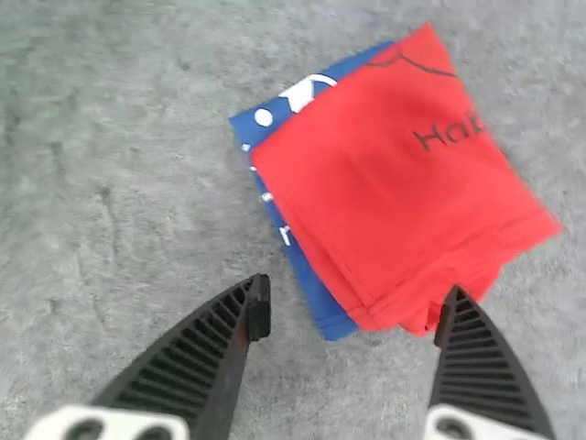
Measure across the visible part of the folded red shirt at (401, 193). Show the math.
Actual size ≈ 13.5 cm
Edge pixels: (307, 255), (490, 136)
Apparent size = √((490 - 307)² + (255 - 136)²) = 218 px
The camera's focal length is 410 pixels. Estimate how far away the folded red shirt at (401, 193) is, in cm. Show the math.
Depth = focal length · actual size / apparent size = 410 · 13.5 / 218 = 25.4 cm
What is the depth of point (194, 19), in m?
0.284
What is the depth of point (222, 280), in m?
0.287
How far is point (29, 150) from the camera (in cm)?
26.5
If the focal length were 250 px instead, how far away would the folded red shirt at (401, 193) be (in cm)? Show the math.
Depth = focal length · actual size / apparent size = 250 · 13.5 / 218 = 15.5 cm
